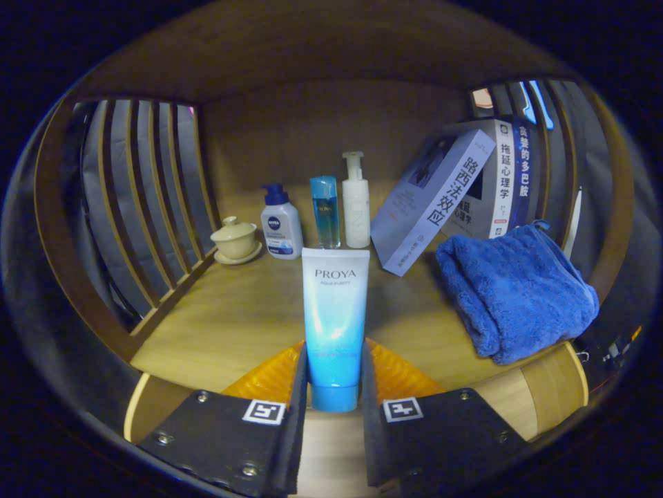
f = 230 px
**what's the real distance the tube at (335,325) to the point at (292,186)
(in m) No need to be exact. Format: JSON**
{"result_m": 0.34}

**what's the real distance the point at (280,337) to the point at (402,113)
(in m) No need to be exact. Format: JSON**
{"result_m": 0.45}

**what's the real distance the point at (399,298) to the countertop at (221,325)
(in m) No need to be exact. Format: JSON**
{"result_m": 0.21}

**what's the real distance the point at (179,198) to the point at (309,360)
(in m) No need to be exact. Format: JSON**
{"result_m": 0.34}

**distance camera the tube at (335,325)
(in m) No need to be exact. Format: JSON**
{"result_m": 0.12}

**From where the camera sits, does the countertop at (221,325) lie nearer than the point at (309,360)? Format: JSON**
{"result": false}

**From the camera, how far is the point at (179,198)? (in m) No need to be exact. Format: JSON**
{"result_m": 0.30}

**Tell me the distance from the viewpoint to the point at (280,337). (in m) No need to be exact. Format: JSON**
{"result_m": 0.20}

